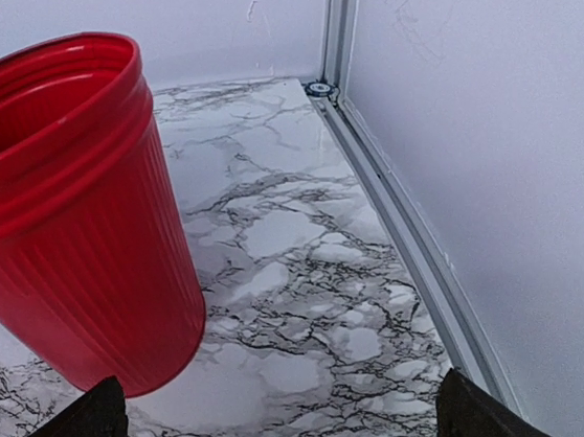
* **the red cup left/right of gripper:** left
* **the red cup depth from viewpoint (cm):** 9.4
* **the red cup up/down offset (gripper frame) (cm):** up by 4.0
